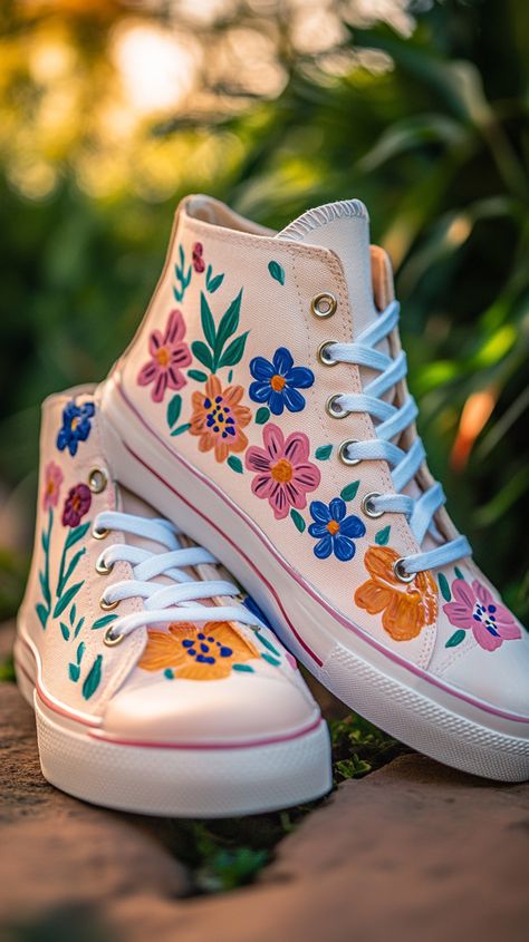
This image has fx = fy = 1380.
Report the point-to-point distance between the shoe tongue at [347, 248] and the white rubber sole at [175, 765].
0.232 m

Please verify whether the lens is less than 0.7 m from the shoe tongue at [347, 248]. Write 1 for yes and 0 for no.
1

Depth to the white rubber sole at [175, 765], please.
0.481 m

Quick check: how far is the hand-painted floral sneaker at [150, 653] from point [492, 523]?
0.279 m

